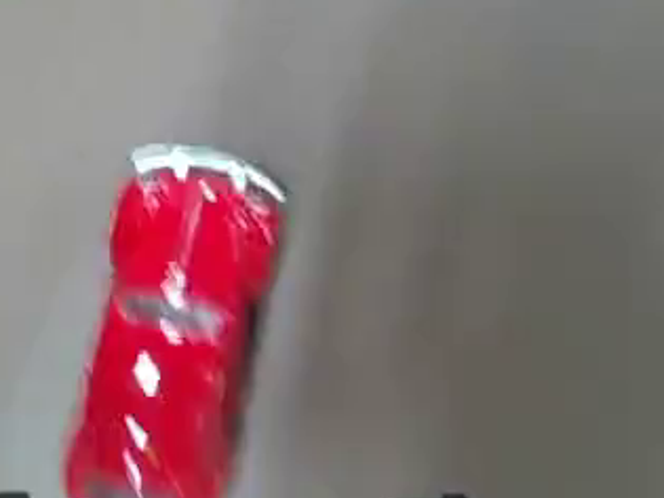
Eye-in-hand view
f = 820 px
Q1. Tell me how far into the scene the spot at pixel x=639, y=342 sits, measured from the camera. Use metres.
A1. I'd estimate 0.240 m.

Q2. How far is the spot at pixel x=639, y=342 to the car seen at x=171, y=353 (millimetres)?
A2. Just about 133 mm.

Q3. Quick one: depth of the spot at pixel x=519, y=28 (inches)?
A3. Depth: 9.1 in.

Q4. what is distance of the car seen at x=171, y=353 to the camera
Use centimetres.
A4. About 20.1 cm.

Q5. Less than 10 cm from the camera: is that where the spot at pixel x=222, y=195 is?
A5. nope

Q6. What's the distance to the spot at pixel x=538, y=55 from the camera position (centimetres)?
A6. That's 23.2 cm.

